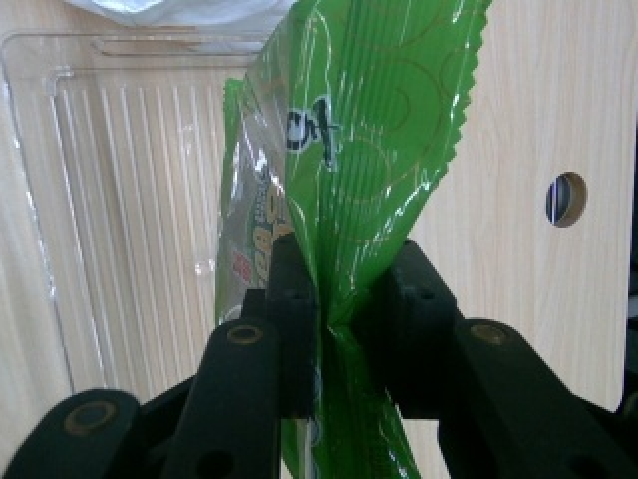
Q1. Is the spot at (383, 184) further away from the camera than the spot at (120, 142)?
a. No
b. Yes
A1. a

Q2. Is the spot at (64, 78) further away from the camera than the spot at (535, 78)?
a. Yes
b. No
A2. b

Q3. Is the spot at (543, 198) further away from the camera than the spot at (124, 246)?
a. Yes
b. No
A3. a

